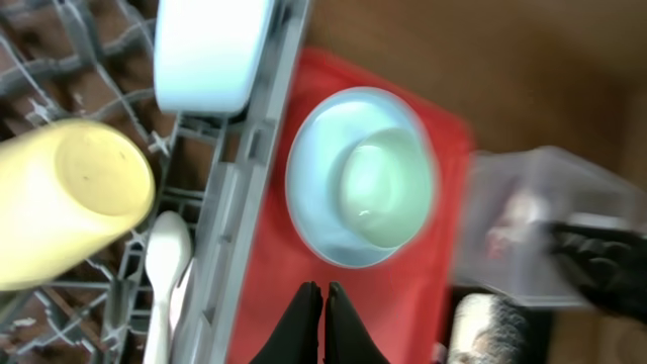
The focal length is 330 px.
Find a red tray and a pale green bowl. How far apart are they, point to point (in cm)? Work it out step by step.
Red tray: pixel (396, 289), depth ≈ 39.1 cm
Pale green bowl: pixel (387, 182), depth ≈ 36.8 cm
Gap across the image ≈ 12.9 cm
Depth gap = 39.1 − 36.8 = 2.3 cm
Distance = √(gap across the image² + depth gap²) = √(12.9² + 2.3²) = 13.1 cm
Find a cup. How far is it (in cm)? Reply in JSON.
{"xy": [77, 182], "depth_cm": 14.3}
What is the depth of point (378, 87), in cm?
35.1
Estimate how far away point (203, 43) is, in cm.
15.8
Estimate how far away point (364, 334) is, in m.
0.064
